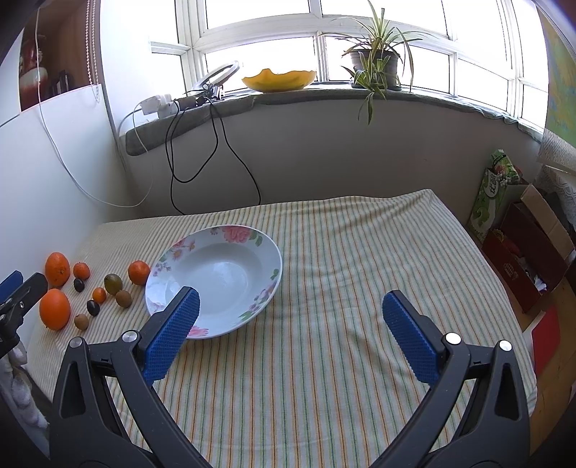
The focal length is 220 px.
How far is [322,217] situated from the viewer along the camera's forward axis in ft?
1.14

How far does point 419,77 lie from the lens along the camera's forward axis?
0.92 m

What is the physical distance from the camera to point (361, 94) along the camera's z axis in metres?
0.42

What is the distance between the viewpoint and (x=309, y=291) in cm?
24.1

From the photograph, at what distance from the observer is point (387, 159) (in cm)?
51.3

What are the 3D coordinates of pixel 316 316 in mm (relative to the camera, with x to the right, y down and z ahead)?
(28, 91, 214)

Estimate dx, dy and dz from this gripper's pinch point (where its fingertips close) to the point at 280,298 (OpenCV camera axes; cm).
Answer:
(-1.1, 4.1, 11.0)

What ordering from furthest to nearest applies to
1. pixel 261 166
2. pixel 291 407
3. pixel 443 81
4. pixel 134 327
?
pixel 443 81 > pixel 261 166 > pixel 134 327 > pixel 291 407

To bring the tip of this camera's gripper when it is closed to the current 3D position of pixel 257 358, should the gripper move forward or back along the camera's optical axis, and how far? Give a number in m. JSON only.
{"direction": "forward", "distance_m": 0.052}

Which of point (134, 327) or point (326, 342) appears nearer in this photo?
point (326, 342)

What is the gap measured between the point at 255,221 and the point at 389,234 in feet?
0.70

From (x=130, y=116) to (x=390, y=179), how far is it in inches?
32.00

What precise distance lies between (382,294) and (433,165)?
49.0 centimetres

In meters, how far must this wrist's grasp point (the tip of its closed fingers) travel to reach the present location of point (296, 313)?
0.11

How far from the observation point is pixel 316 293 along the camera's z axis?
0.779 ft

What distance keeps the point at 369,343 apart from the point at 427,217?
0.23 metres

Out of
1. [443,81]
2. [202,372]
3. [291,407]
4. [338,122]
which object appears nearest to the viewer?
[291,407]

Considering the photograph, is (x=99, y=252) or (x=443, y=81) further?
(x=443, y=81)

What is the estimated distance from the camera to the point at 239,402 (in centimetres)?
14.6

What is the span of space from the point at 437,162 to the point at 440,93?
89.8 cm

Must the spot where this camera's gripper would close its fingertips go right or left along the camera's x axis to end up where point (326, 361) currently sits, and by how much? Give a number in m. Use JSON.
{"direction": "right", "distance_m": 0.032}

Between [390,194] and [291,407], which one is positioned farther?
[390,194]

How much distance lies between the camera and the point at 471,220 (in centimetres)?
60.2

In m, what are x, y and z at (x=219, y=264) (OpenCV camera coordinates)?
(-0.093, 0.048, 0.283)

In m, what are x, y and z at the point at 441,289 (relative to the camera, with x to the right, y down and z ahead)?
(0.177, 0.072, 0.207)

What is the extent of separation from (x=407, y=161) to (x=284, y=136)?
330 millimetres

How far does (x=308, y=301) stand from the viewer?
0.23 metres
